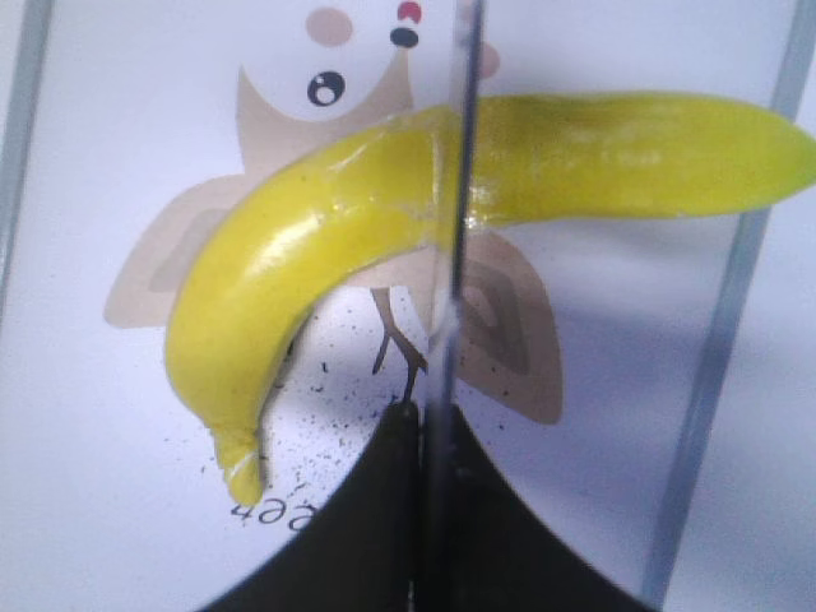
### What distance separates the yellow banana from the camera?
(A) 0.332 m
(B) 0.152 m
B

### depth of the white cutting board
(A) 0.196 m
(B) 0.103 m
A

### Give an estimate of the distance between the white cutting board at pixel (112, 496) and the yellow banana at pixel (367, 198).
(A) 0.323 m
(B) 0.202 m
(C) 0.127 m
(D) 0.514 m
C

